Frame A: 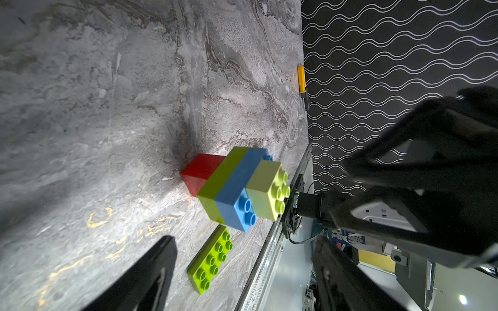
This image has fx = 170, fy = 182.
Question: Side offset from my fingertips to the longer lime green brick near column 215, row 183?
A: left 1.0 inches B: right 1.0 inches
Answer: A

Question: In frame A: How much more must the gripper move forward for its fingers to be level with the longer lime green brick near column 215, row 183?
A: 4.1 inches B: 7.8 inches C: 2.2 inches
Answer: C

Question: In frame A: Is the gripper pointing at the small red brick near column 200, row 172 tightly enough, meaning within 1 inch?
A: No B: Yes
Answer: A

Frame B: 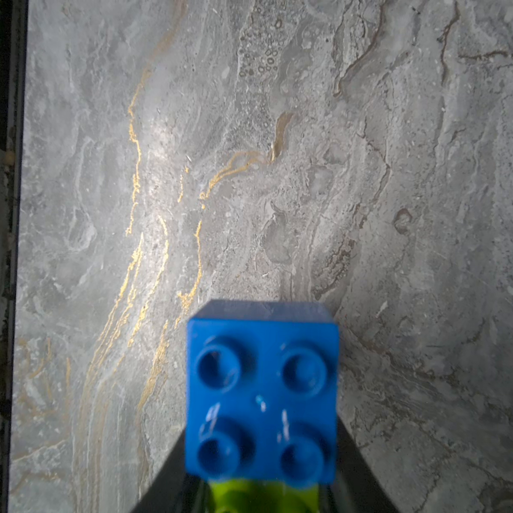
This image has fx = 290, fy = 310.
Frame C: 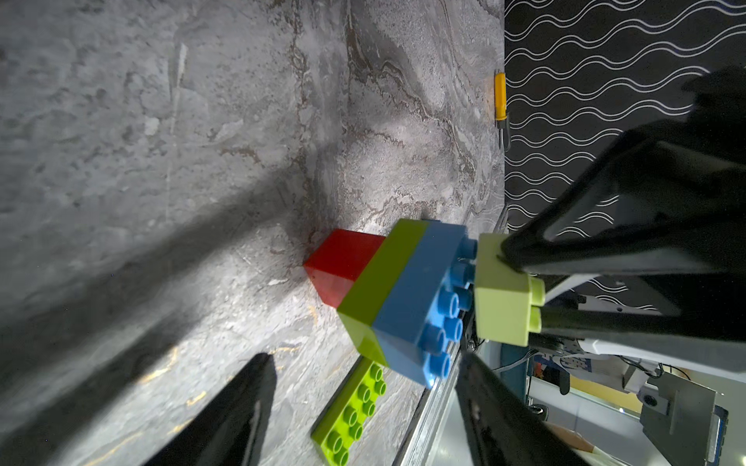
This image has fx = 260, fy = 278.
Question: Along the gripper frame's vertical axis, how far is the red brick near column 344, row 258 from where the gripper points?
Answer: Up 0.3 inches

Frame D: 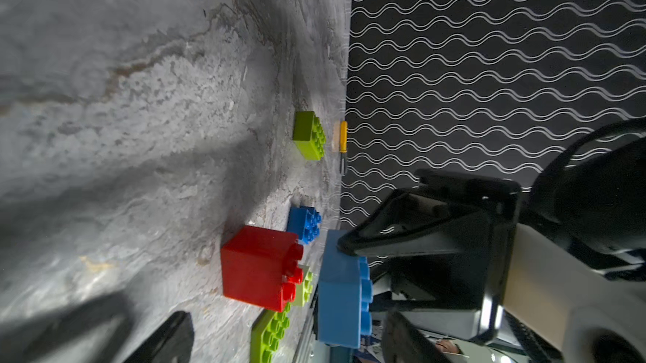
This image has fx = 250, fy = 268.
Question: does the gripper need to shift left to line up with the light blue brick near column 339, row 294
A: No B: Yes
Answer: A

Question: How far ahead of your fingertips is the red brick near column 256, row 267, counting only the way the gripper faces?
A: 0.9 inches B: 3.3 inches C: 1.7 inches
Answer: C

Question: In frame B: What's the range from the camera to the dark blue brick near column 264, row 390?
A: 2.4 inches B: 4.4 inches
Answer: A

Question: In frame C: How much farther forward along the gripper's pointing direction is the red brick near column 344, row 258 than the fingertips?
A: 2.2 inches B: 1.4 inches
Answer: A

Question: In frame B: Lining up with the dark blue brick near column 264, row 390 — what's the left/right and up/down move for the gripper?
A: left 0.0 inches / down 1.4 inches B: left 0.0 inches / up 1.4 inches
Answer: B

